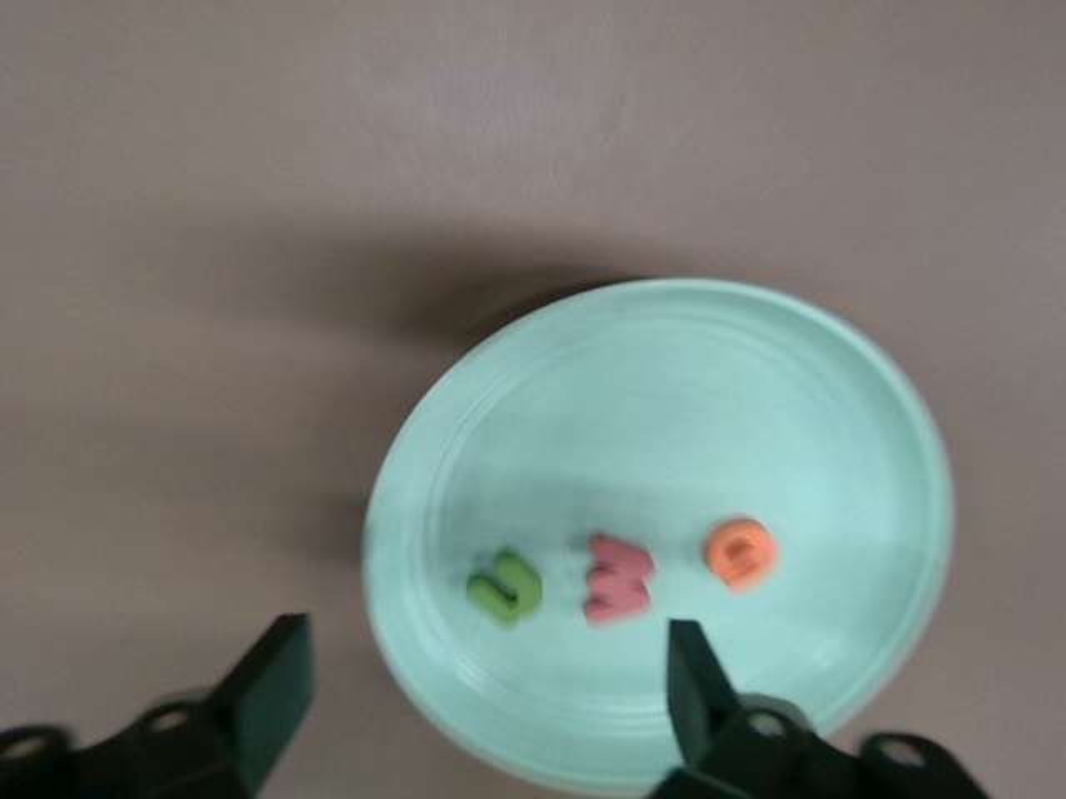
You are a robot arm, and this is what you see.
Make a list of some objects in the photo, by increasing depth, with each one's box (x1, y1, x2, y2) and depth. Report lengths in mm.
mint green plate: [365, 280, 953, 794]; 224 mm
pink toy letter: [585, 533, 655, 624]; 237 mm
green toy letter: [466, 549, 543, 626]; 239 mm

